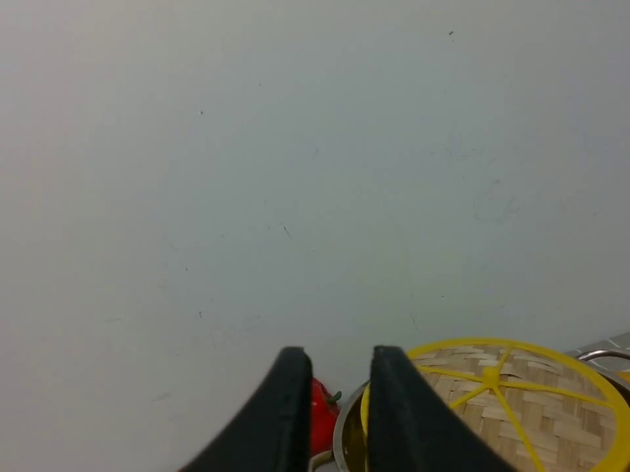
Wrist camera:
Distance of pixel (610, 421) from the lens? Measure in cm.
=> 46.4 cm.
How far off is pixel (179, 206) from whoever took this picture? Measure in cm.
=> 55.6 cm.
As seen in the photo, which lies farther from the camera: pixel (308, 402) or pixel (125, 295)?
=> Pixel (125, 295).
